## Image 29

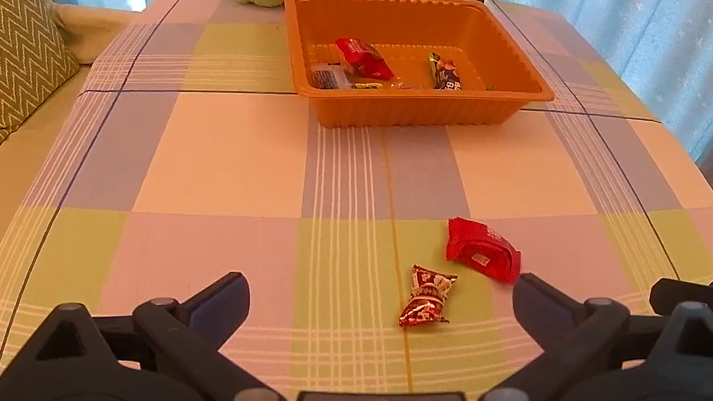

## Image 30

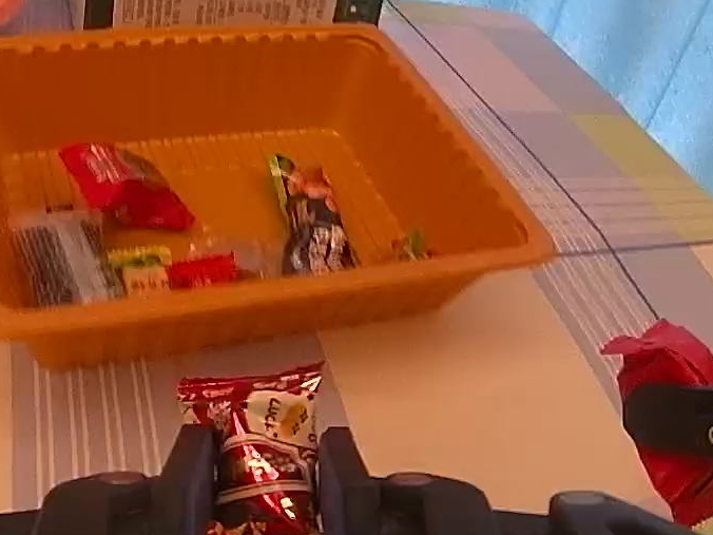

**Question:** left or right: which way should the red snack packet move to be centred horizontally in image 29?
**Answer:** left

